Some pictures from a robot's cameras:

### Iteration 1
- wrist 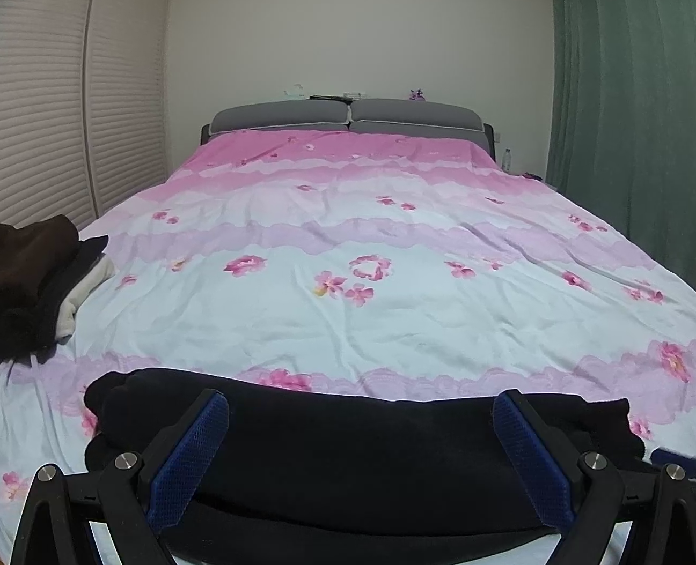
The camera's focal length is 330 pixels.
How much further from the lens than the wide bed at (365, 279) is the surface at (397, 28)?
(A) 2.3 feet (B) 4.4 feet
(B)

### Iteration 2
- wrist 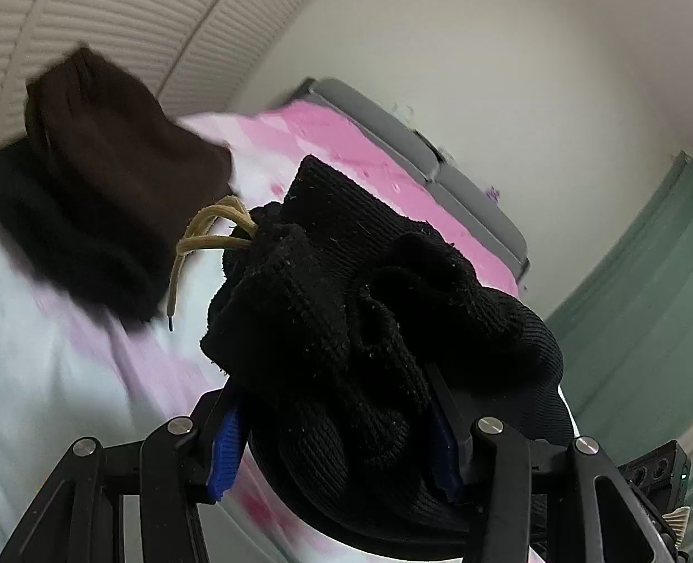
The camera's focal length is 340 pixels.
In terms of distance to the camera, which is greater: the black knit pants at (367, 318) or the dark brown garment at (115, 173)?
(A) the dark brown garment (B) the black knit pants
(A)
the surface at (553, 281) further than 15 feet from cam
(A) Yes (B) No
(B)
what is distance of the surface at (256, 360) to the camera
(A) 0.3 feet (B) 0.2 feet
(A)
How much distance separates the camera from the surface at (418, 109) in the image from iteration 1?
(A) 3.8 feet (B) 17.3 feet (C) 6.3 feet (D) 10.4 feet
(C)
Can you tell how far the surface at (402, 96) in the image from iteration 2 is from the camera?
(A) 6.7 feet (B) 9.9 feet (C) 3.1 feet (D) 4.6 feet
(A)
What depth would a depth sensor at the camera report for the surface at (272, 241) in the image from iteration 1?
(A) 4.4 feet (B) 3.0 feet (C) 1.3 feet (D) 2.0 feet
(D)
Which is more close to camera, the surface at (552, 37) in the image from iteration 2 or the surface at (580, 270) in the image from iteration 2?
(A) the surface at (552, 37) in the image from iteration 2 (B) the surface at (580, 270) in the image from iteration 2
(A)
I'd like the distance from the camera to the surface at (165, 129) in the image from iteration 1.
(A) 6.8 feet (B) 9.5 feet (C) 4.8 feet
(A)
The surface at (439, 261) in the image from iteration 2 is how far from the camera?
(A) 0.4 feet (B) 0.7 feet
(A)
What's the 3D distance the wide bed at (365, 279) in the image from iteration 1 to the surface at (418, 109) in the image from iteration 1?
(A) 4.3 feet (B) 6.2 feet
(B)
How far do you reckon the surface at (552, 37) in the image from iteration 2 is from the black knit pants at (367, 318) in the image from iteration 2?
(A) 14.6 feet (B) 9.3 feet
(B)
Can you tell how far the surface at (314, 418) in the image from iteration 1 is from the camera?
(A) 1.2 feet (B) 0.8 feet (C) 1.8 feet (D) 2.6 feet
(B)
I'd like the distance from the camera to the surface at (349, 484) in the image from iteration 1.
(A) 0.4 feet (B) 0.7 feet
(B)
